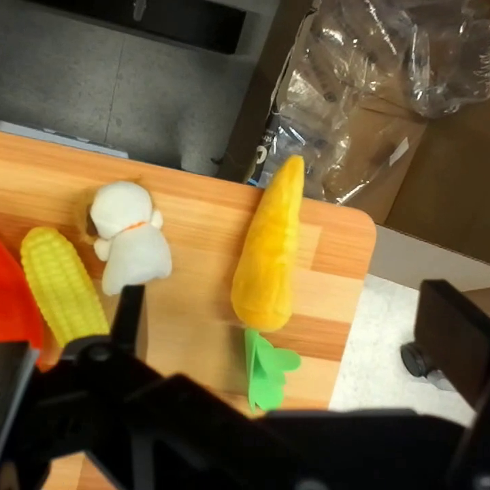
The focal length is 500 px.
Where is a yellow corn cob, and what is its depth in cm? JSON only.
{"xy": [58, 280], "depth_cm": 27.8}
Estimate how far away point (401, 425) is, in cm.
9.6
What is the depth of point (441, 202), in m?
0.814
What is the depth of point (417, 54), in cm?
85.5
